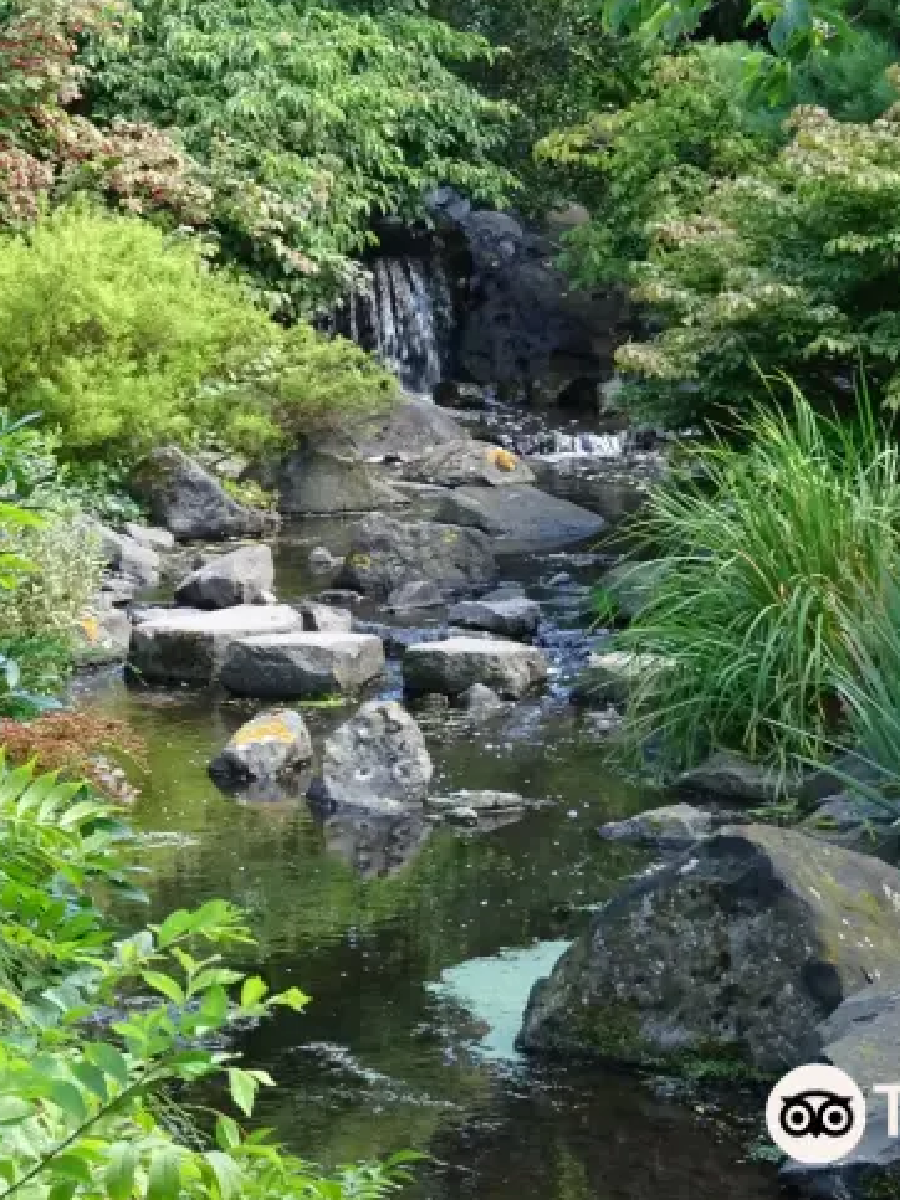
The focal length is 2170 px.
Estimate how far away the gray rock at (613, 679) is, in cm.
908.6
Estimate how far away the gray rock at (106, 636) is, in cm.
1018.0
